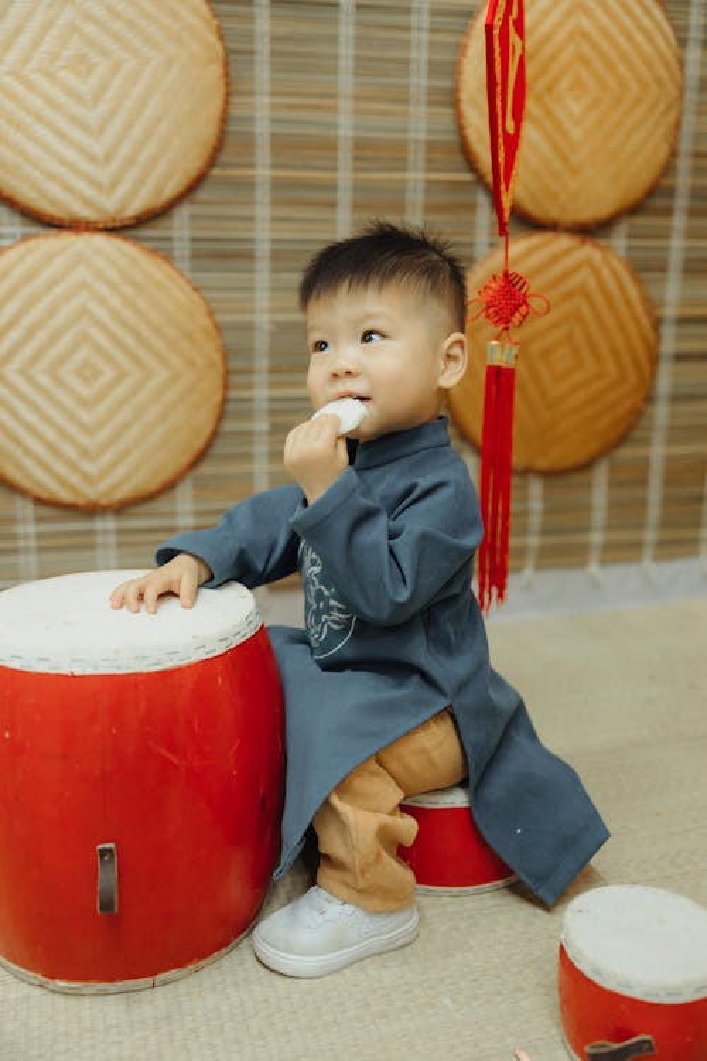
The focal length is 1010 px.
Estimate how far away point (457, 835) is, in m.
1.067
